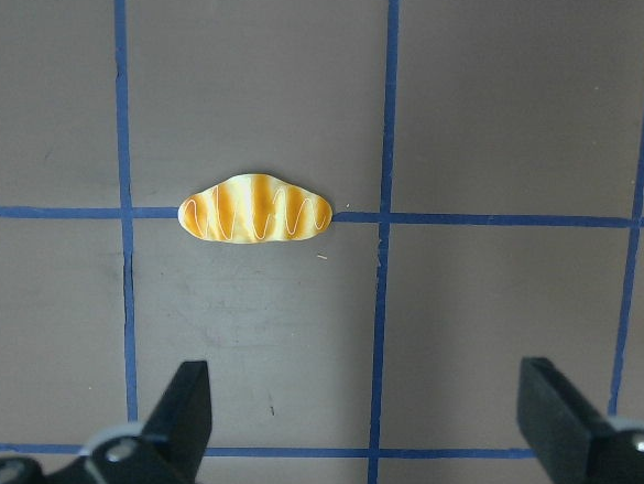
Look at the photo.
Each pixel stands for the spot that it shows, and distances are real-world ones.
Pixel (579, 8) and pixel (380, 40) sit about 0.177 m from each other.
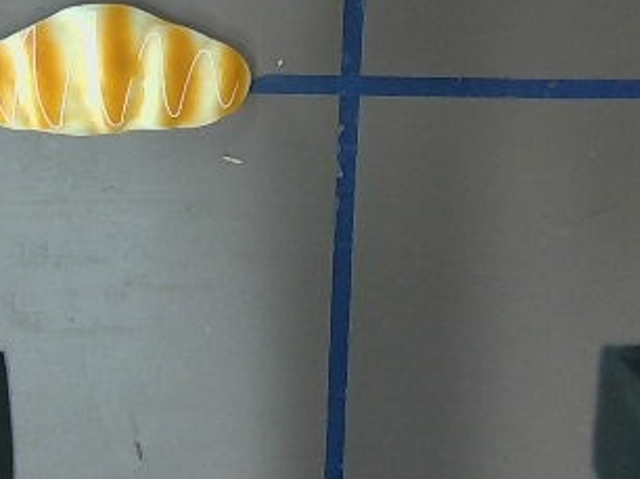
Pixel (536, 32) and pixel (82, 321) sit about 0.267 m from each other.
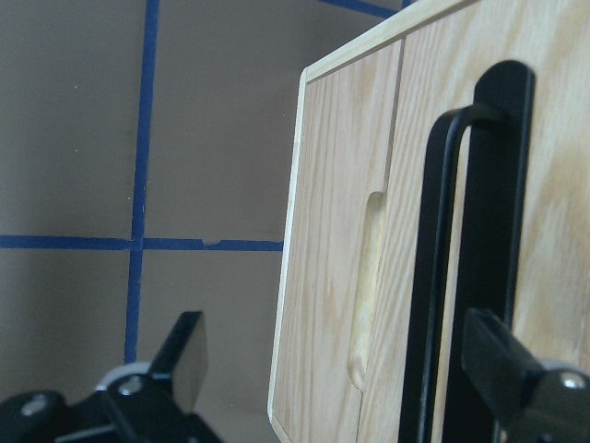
Pixel (472, 377) and pixel (531, 232) sit about 0.059 m from each other.
